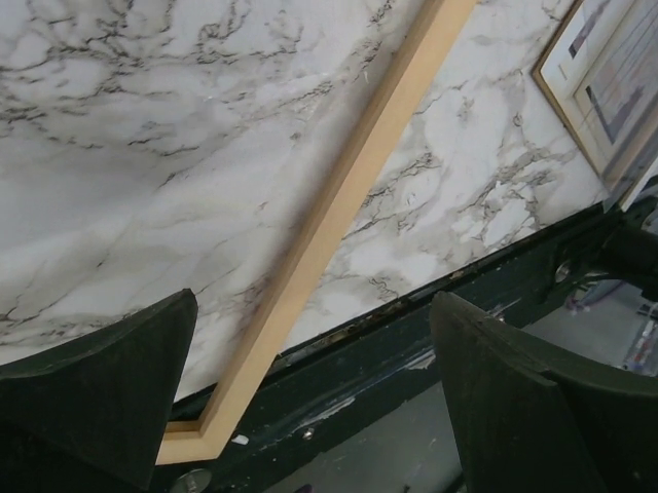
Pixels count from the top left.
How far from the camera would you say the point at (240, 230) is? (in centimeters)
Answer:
approx. 22.1 centimeters
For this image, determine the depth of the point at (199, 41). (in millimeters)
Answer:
approx. 168 millimeters
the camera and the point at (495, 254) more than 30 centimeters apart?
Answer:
yes
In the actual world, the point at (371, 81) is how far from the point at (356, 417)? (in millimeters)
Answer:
approx. 296 millimeters
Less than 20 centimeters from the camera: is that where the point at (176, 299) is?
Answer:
yes
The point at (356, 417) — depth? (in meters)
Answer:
approx. 0.379 meters
